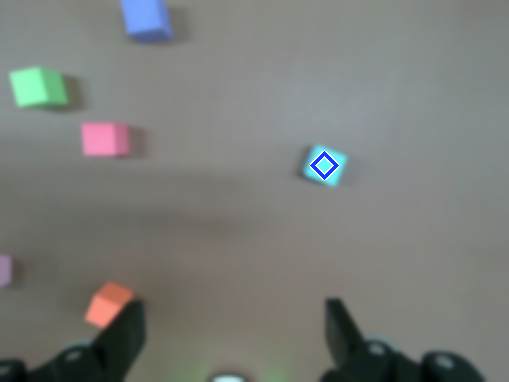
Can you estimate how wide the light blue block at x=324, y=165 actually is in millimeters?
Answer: approximately 66 millimetres
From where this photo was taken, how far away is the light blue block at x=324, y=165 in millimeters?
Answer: approximately 559 millimetres
